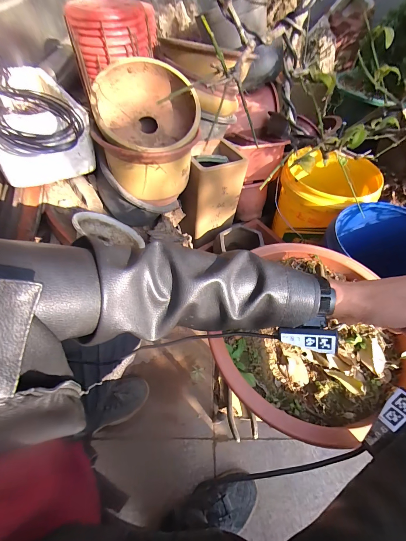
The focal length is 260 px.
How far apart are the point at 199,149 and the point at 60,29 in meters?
1.692

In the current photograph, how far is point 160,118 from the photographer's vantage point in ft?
2.509

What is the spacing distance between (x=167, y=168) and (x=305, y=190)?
424 mm

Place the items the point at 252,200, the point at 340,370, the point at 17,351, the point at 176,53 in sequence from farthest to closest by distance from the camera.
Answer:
the point at 252,200 → the point at 176,53 → the point at 340,370 → the point at 17,351

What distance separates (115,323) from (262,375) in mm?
225

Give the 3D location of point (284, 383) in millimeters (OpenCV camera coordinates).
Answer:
(115, 160, 370)

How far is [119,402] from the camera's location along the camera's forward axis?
2.448 ft

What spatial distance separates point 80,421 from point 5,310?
17.3 cm

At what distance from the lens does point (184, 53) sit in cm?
83.1

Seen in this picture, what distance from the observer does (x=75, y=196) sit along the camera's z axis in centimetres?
85.1

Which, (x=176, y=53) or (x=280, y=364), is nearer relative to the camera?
(x=280, y=364)

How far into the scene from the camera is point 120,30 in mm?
1056

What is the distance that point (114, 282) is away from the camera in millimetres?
248

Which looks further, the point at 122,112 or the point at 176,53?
the point at 176,53

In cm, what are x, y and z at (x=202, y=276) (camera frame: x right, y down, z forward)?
(-0.1, 0.7, 28.5)

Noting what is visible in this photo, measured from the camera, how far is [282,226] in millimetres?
1035

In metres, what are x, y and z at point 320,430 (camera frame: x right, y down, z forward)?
(0.140, 0.189, 0.311)

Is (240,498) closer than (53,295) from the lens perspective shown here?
No

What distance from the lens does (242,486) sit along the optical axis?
640 mm

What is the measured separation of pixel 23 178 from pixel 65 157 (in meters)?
0.115

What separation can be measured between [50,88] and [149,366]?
893 mm

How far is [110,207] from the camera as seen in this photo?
81.7 centimetres

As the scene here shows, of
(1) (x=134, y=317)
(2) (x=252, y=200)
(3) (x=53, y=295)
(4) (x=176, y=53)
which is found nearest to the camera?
(3) (x=53, y=295)
